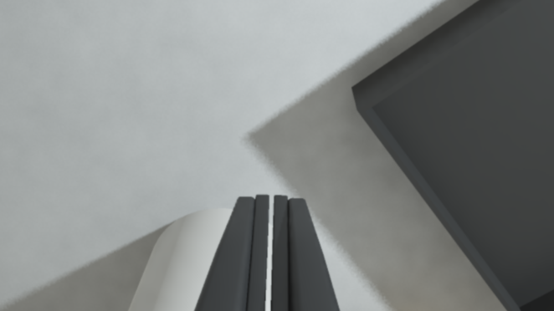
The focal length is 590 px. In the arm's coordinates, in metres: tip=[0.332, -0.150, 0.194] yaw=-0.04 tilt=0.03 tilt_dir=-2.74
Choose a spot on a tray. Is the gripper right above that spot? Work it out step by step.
Tray: at (529, 134)
Going straight down, the gripper lands at: (288, 19)
Error right in the image ≈ 0.113 m
Error up in the image ≈ -0.047 m
Image right, in the arm's axes = (cos(yaw), sin(yaw)) = (cos(-0.04), sin(-0.04)) = (0.999, -0.040)
Image up, in the arm's axes = (-sin(yaw), cos(yaw)) = (0.040, 0.999)
Move = error right · image right + error up · image up = 0.113 · (0.999, -0.040) + (-0.047) · (0.040, 0.999) = (0.111, -0.051) m
Target = tip + move = (0.332, -0.150) + (0.111, -0.051) = (0.443, -0.201) m
Distance to move = √(0.111² + (-0.051)²) = 0.122 m
Lined up (within 0.02 m)? 0.122 ≥ 0.02, so no
